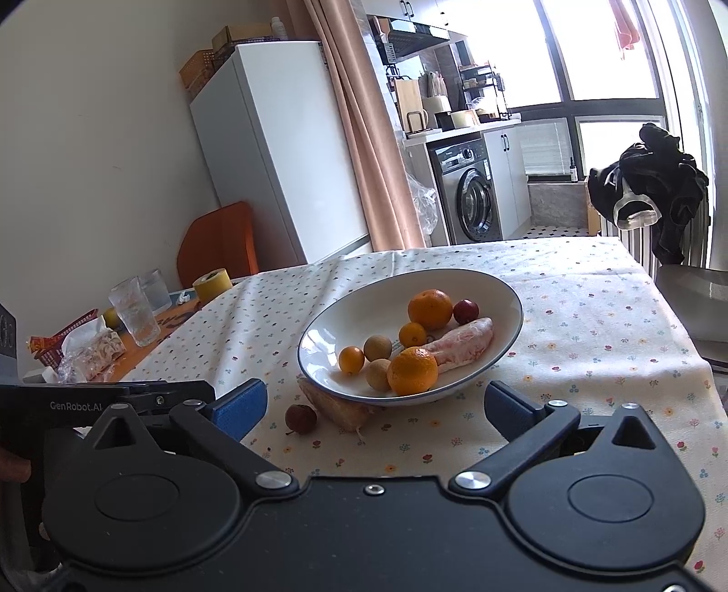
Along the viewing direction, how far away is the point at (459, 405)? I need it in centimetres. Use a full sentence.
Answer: Along the camera's viewing axis, the point at (459, 405) is 24.7 centimetres out.
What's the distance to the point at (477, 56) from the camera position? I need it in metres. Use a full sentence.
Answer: The camera is separated from the point at (477, 56) by 2.266 metres.
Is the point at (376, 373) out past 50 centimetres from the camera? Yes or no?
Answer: no
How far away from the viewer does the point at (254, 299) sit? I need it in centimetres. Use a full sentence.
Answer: Looking through the camera, the point at (254, 299) is about 58.4 centimetres away.
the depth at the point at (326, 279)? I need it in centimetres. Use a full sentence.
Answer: The point at (326, 279) has a depth from the camera of 57.8 centimetres.
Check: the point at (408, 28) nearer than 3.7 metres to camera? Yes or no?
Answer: yes
